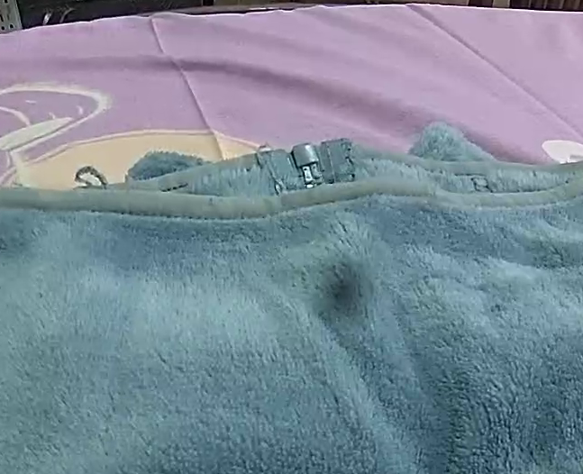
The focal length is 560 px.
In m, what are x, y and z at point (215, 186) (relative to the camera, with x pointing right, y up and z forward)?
(-0.022, 0.016, 0.166)

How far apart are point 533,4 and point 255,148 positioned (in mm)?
837

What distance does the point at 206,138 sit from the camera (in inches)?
10.92

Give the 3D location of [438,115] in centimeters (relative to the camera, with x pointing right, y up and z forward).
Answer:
(8.6, 7.2, 31.1)

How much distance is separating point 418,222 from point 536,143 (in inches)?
7.53

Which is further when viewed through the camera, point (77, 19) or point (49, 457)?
point (77, 19)

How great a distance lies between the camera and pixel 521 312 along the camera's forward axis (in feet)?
0.426

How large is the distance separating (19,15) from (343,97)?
0.935m

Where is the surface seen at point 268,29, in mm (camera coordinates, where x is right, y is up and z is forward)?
(-14, 167, 422)

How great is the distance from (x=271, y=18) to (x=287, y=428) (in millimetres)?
412

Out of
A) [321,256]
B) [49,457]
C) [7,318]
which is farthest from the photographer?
[321,256]

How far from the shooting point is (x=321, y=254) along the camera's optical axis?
135 mm

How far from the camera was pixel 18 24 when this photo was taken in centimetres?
98.2

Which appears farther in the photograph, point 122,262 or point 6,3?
point 6,3

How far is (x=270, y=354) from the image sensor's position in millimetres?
112

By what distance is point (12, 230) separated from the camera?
129 mm

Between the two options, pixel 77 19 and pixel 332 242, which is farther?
pixel 77 19

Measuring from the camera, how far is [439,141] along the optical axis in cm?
21.6

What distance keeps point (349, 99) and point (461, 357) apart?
0.228 meters

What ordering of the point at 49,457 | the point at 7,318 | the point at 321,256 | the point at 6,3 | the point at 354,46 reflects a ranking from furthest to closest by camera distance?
1. the point at 6,3
2. the point at 354,46
3. the point at 321,256
4. the point at 7,318
5. the point at 49,457

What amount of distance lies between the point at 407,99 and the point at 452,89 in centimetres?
4.4

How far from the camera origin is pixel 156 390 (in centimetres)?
10.4

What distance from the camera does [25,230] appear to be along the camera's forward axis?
13.0 centimetres
